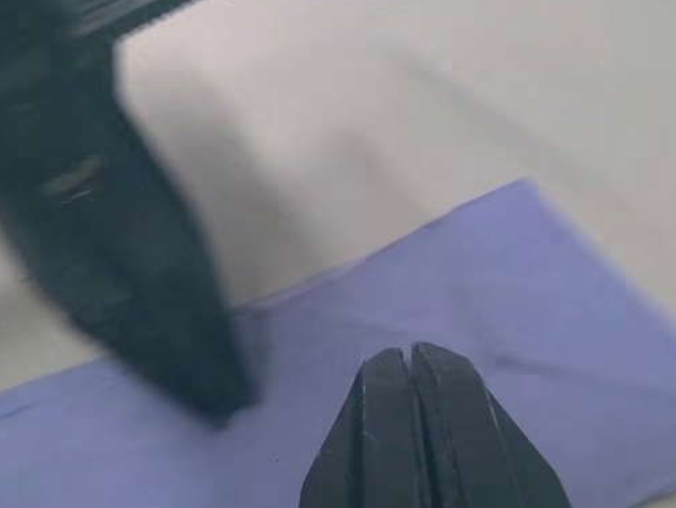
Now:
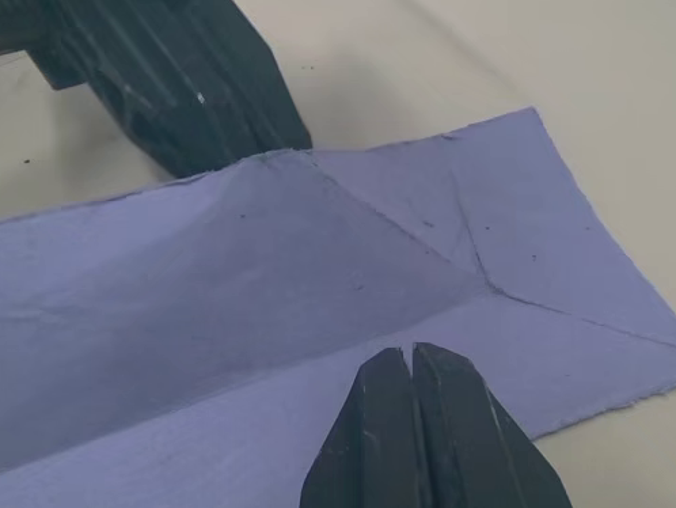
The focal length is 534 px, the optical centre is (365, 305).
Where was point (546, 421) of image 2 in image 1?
out of view
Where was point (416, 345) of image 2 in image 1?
on the gripper
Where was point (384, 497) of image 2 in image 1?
on the gripper
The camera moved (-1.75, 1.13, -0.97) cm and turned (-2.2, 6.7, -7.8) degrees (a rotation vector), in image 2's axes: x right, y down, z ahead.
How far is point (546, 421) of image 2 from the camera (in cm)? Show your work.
Same point in image 1: out of view, so can't triangulate
Depth by eye ≈ 9.7 cm
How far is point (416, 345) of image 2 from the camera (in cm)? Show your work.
Same point in image 1: it moves with the camera, so can't triangulate
Depth by eye ≈ 8.9 cm
